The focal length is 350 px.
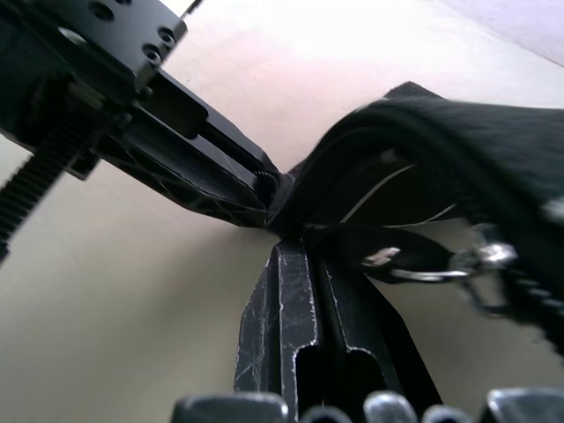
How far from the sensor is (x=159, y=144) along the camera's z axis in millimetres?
105

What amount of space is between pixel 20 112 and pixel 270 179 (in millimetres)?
75

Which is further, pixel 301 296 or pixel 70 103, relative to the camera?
pixel 70 103

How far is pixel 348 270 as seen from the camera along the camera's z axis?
7.2 centimetres

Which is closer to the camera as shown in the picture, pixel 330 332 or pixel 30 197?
pixel 330 332

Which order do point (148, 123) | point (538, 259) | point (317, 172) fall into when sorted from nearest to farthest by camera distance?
point (538, 259) < point (317, 172) < point (148, 123)

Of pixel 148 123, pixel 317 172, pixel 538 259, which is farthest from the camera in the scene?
pixel 148 123

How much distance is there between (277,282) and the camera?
68 mm

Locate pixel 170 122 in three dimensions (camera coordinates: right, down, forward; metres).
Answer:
(-0.034, -0.028, 0.110)

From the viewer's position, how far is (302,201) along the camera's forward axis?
0.081 metres

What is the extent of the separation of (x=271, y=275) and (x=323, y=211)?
2.1 centimetres

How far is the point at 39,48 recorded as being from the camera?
0.260 ft

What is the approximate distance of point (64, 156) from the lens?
3.61 inches

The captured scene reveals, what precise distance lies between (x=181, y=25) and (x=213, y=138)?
0.116ft

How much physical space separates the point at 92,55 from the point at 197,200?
0.051 meters

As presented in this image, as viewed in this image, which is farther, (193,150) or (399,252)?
(193,150)

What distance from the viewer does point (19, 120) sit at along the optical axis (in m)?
0.090

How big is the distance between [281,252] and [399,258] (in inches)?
0.96

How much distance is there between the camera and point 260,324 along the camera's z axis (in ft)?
0.201

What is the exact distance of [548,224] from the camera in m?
0.047

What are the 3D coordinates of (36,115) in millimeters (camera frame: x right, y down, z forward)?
(-64, -25, 90)

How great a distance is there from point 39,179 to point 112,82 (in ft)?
0.102

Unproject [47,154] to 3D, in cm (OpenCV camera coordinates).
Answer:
(-6.0, -1.5, 8.9)
